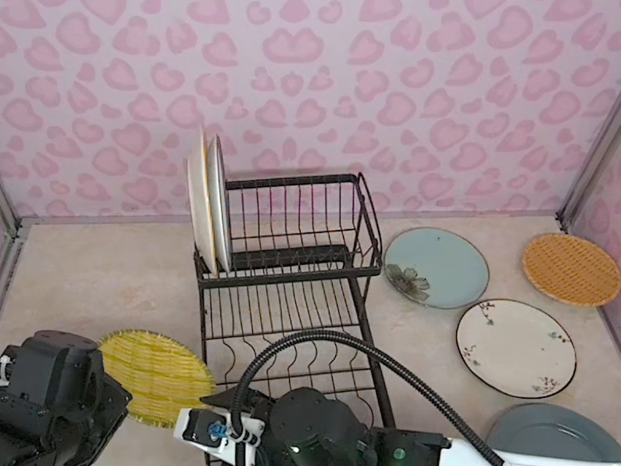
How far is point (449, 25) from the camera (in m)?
0.955
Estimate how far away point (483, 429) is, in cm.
92.7
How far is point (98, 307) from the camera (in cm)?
109.3
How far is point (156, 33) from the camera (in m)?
0.965
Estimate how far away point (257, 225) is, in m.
0.934
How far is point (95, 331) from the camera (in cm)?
106.2
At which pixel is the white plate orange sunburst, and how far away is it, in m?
(221, 229), 0.917 m
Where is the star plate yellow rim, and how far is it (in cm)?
(198, 171), 72.5 cm
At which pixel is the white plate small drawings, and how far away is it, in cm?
(512, 346), 102.4 cm
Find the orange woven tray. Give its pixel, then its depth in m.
(573, 270), 1.127 m
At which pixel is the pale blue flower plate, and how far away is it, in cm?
(439, 268), 113.2 cm
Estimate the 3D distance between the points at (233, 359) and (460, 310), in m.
0.424
